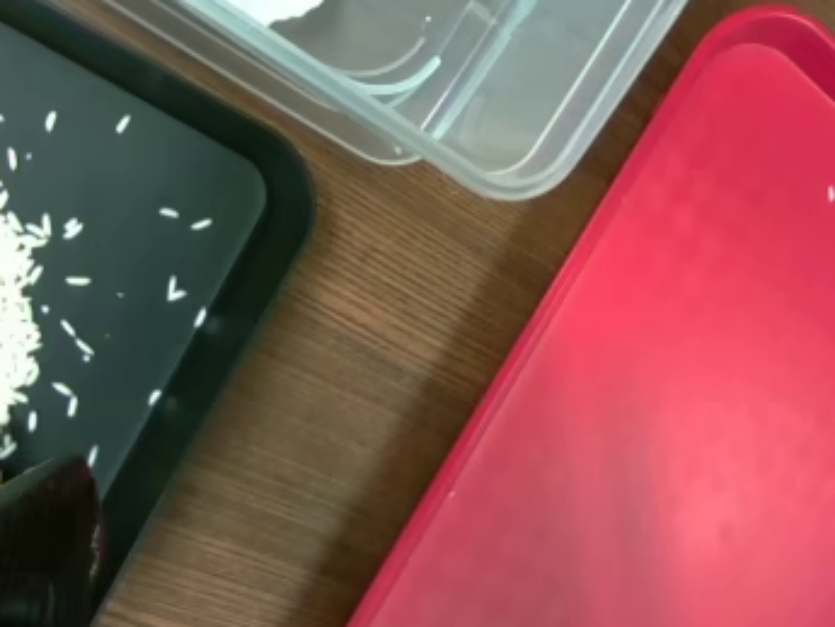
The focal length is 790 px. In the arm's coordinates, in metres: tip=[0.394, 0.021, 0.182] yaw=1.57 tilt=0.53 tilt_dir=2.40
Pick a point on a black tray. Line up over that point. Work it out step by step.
Black tray: at (199, 160)
Going straight down, the gripper lands at: (286, 280)
Gap right in the image ~ -0.026 m
Gap up in the image ~ 0.040 m
Image right, in the arm's axes = (cos(yaw), sin(yaw)) = (cos(1.57), sin(1.57)) = (0.001, 1.000)
Image up, in the arm's axes = (-sin(yaw), cos(yaw)) = (-1.000, 0.001)
Move = gap right * image right + gap up * image up = -0.026 * (0.001, 1.000) + 0.040 * (-1.000, 0.001) = (-0.040, -0.026) m
Target = tip + move = (0.394, 0.021) + (-0.040, -0.026) = (0.354, -0.005) m
Length of the move = sqrt((-0.040)**2 + (-0.026)**2) = 0.048 m
Already lined up (within 0.02 m)? 0.048 >= 0.02, so no
